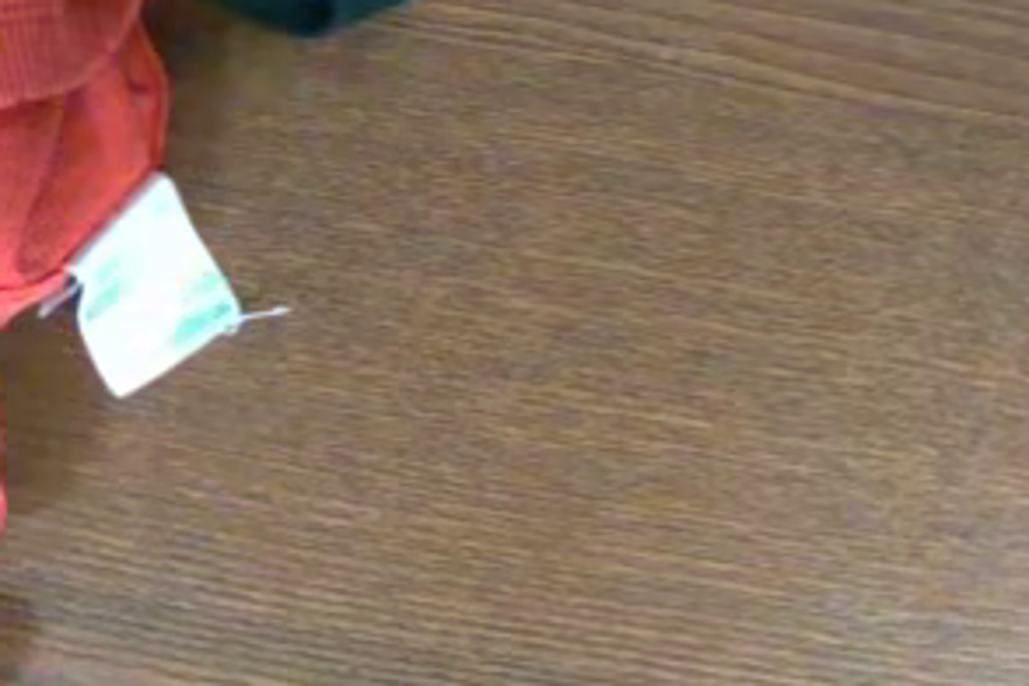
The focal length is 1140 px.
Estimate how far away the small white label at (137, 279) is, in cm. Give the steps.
Real span ≈ 3.1 cm
Endpoints: (109, 230), (181, 358)
Span in pixels = √((181 - 109)² + (358 - 230)²) = 147 px
Depth = focal length × real span / span in pixels = 1140 × 3.1 / 147 = 24.0 cm
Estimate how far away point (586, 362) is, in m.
0.240
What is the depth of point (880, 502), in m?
0.233
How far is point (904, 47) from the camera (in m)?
0.246
